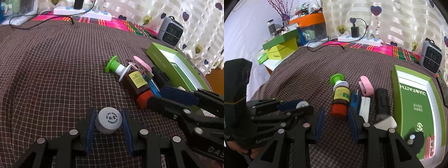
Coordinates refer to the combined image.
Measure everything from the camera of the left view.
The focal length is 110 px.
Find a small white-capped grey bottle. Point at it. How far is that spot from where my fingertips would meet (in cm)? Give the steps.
Where the fingertips would meet: pixel (107, 111), depth: about 13.1 cm
Small white-capped grey bottle: pixel (108, 122), depth: about 10.7 cm
Forward = object depth - fingertip depth = 10.7 - 13.1 = -2.4 cm
Right of the fingertips: about 0.2 cm
Down from the fingertips: about 0.6 cm
Straight-line distance = sqrt(forward^2 + right^2 + down^2) = sqrt((-2.4)^2 + 0.2^2 + 0.6^2) = 2.5 cm
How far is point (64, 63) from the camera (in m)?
0.175
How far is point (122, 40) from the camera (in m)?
0.304
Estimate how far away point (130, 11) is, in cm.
48.1
